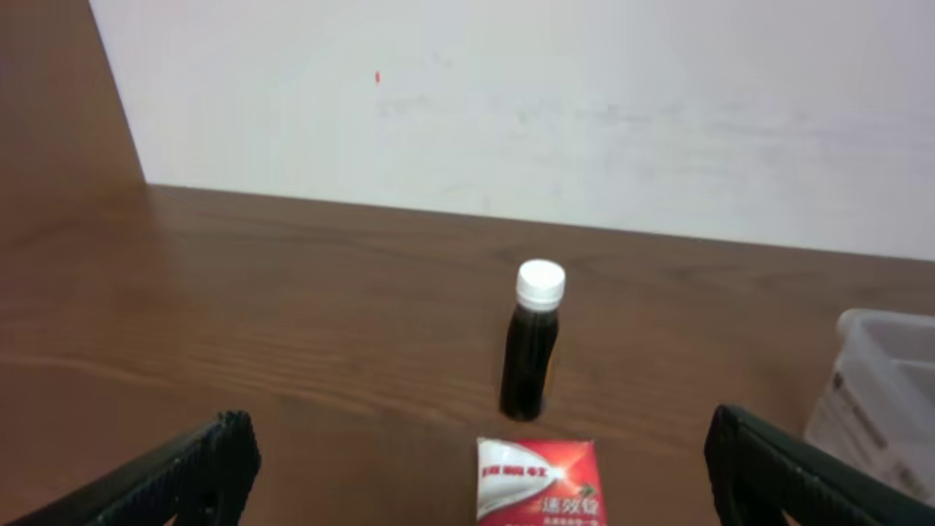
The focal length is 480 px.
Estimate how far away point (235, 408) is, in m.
0.336
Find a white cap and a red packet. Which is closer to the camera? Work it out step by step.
White cap: pixel (541, 279), depth ~ 29.4 cm
Red packet: pixel (536, 474), depth ~ 26.1 cm
Depths: 26.1 < 29.4
Answer: red packet
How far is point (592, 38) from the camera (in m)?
0.515
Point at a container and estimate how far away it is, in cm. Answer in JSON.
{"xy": [871, 424], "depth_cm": 26.4}
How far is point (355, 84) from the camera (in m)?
0.576
